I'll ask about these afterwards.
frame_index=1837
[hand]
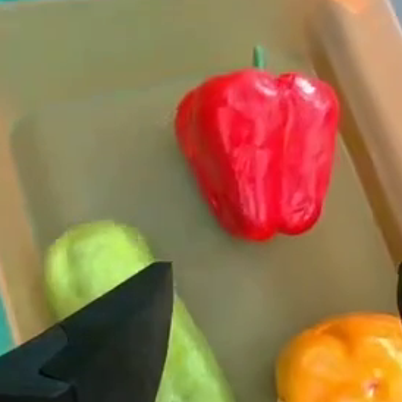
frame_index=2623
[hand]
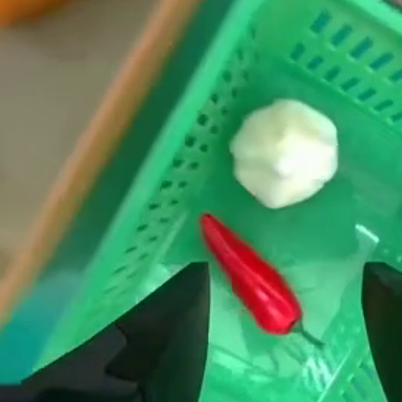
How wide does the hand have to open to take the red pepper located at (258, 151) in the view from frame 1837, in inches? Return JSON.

{"estimate_in": 2.7}

